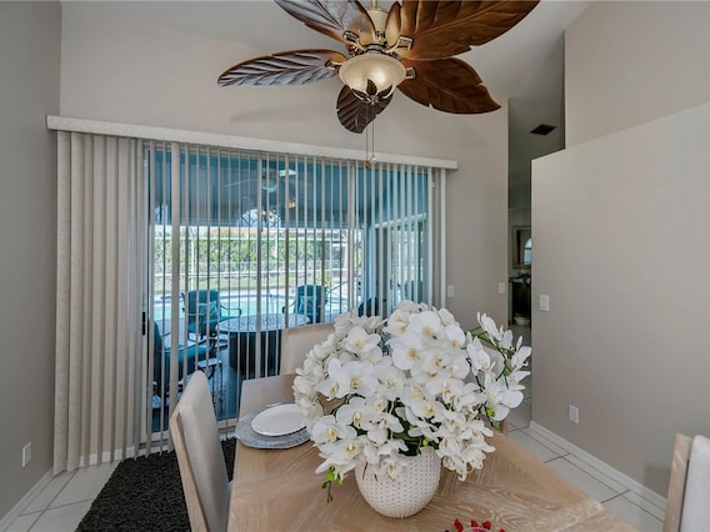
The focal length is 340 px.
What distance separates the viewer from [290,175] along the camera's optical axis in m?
2.78

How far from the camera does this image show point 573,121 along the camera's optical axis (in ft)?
8.55

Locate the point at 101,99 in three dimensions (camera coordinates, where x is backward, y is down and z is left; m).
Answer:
(-2.44, -1.14, 1.72)

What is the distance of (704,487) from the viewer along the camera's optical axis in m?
0.89

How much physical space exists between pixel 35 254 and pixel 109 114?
105cm

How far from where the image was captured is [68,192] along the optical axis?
2300 mm

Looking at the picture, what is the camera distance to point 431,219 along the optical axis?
3.24m

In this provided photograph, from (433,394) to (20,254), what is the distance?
2.38 metres

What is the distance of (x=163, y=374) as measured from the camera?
2545 millimetres

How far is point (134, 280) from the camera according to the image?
2464mm

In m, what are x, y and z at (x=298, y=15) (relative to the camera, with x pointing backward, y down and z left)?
(-1.29, -0.93, 0.21)

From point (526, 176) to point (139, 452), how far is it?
6480 millimetres

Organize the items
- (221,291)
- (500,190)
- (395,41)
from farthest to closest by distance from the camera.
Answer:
(500,190)
(221,291)
(395,41)

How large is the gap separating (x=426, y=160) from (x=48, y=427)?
11.0 feet

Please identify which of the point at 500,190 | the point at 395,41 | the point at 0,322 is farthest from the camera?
the point at 500,190

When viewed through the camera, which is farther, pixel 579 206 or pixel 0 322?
pixel 579 206

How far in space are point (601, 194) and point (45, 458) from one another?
3887 mm

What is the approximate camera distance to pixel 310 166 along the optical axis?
2.85 m

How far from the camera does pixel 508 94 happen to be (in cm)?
345

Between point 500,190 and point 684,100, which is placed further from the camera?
point 500,190

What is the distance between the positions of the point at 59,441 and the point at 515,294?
7271 millimetres

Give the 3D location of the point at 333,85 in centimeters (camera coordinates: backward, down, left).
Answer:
(-299, -156, 18)

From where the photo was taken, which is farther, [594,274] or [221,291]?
[221,291]
